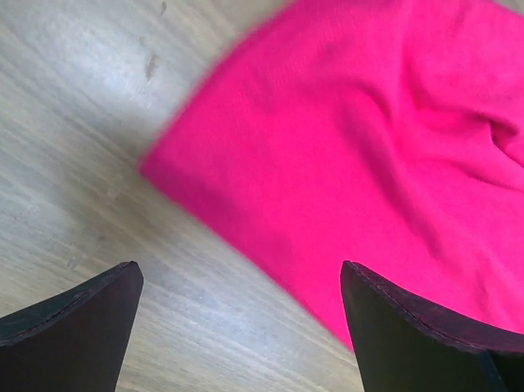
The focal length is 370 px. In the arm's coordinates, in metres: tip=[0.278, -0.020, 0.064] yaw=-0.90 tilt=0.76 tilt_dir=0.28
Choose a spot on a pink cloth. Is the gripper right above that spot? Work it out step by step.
Pink cloth: at (375, 132)
Spot straight below the gripper: (210, 241)
Gap right in the picture ≈ 0.095 m
Gap up in the picture ≈ 0.057 m
Picture right, in the arm's axes = (cos(yaw), sin(yaw)) = (cos(-0.90), sin(-0.90)) = (0.622, -0.783)
Picture up, in the arm's axes = (-sin(yaw), cos(yaw)) = (0.783, 0.622)
Move = gap right × picture right + gap up × picture up = 0.095 × (0.622, -0.783) + 0.057 × (0.783, 0.622) = (0.104, -0.039) m
Goal = tip + move = (0.278, -0.020) + (0.104, -0.039) = (0.382, -0.059) m
Distance to move = √(0.104² + (-0.039)²) = 0.111 m
Lined up (within 0.02 m)? 0.111 ≥ 0.02, so no
